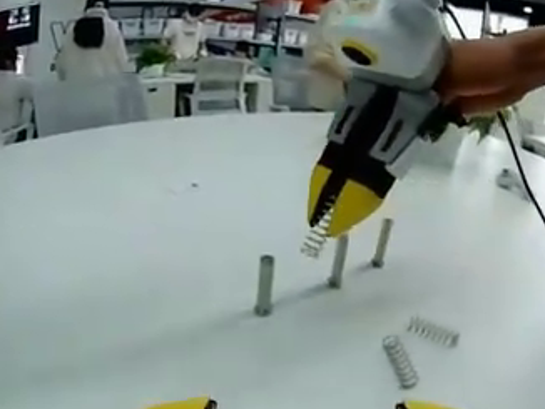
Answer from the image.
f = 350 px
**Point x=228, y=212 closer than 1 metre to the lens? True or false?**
True.

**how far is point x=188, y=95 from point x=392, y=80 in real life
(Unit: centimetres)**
~308.6 centimetres.

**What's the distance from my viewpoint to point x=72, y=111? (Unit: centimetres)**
~104.4 centimetres.

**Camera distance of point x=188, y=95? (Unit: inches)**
~120.4 inches.

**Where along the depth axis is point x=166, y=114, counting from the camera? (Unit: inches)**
~113.7 inches.

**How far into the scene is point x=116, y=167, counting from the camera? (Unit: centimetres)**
~65.8 centimetres.

